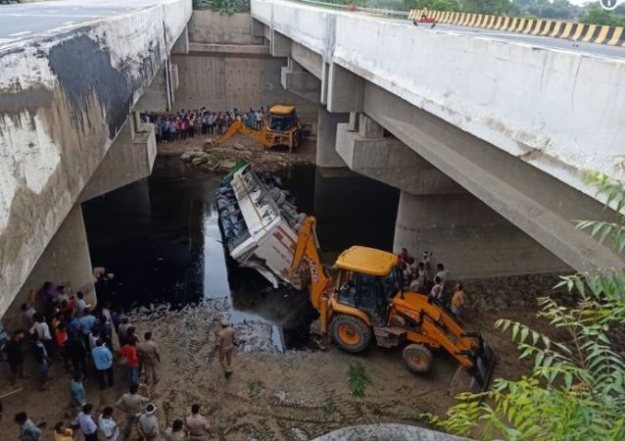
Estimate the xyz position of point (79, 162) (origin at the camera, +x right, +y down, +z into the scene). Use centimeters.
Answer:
(-200, -50, 418)

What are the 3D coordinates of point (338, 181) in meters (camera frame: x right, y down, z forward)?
(1.17, -1.74, 21.88)

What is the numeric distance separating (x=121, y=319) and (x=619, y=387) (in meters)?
8.60

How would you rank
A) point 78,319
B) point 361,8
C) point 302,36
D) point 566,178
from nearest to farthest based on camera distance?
point 566,178, point 78,319, point 302,36, point 361,8

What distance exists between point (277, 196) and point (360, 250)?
199 inches

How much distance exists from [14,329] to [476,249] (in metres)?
10.8

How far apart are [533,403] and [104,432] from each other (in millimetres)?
6068

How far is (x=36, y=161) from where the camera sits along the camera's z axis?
10.5ft

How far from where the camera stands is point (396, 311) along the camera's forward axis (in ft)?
29.8

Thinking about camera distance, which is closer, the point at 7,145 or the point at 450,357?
the point at 7,145

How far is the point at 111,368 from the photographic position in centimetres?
833

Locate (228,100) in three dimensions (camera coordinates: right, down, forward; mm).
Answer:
(-5099, -7305, 29531)

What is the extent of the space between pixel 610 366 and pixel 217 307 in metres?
9.64

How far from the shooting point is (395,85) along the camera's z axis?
7551 mm

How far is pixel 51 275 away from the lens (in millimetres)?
9906

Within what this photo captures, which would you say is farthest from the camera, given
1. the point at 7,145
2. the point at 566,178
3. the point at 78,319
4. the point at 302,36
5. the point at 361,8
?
the point at 361,8

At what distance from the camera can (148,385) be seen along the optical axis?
8.43 meters

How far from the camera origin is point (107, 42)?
570 cm

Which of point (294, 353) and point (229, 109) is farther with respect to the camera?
point (229, 109)

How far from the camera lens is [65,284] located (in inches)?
396

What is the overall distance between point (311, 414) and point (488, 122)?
5.51 metres

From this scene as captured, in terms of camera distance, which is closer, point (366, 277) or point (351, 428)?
point (351, 428)

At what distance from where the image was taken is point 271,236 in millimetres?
11422
